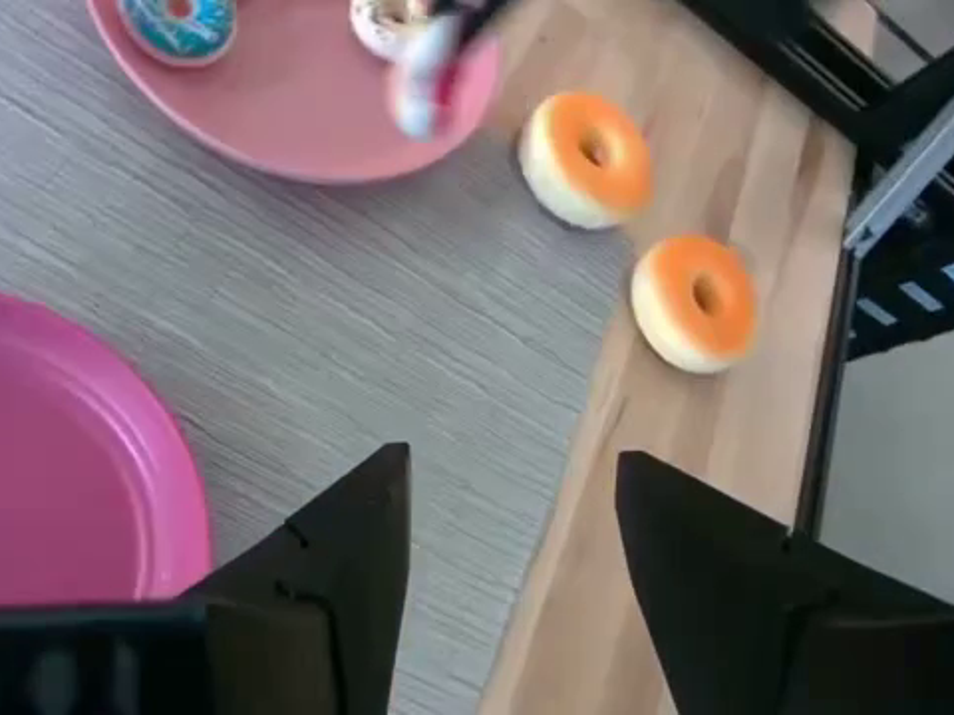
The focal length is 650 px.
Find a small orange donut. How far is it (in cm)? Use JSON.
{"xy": [694, 308], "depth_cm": 38.0}
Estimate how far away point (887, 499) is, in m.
1.707
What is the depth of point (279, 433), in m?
0.293
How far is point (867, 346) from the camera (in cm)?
74.6
